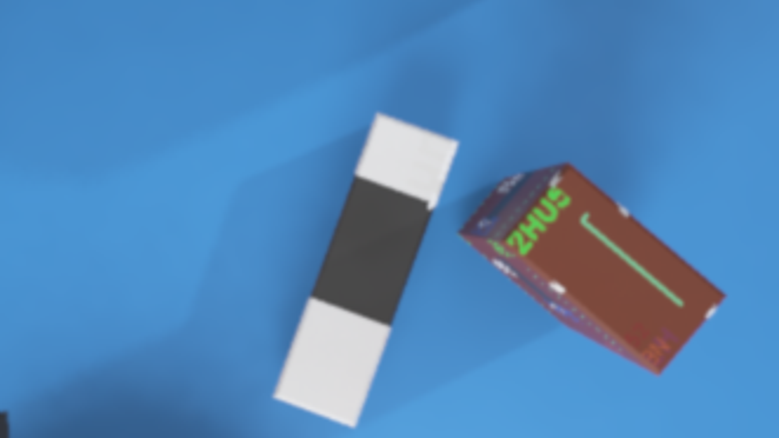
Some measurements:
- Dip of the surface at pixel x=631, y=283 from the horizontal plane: 0 deg
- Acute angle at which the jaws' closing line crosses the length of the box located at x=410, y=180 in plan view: 72 deg
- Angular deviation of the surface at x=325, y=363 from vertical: 90 deg
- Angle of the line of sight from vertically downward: 2 deg
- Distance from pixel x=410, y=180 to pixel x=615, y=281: 6 cm
